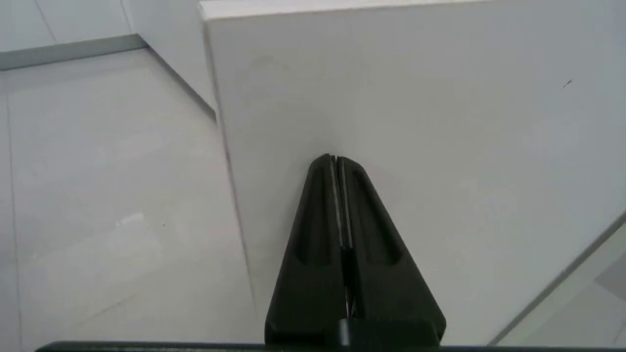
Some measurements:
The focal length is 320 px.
<question>Which of pixel 140,330 or pixel 67,236 is the shorter distance from the camera?
A) pixel 140,330
B) pixel 67,236</question>
<answer>A</answer>
<question>Pick the farther one: pixel 29,142 or pixel 39,304.
A) pixel 39,304
B) pixel 29,142</question>
<answer>B</answer>
<question>Length of the straight line joining pixel 85,332 and pixel 241,304?
A) 18 centimetres
B) 25 centimetres
C) 35 centimetres
D) 12 centimetres</question>
<answer>C</answer>
<question>Find the distance between pixel 85,332 and the camera.
A) 72 centimetres
B) 108 centimetres</question>
<answer>A</answer>
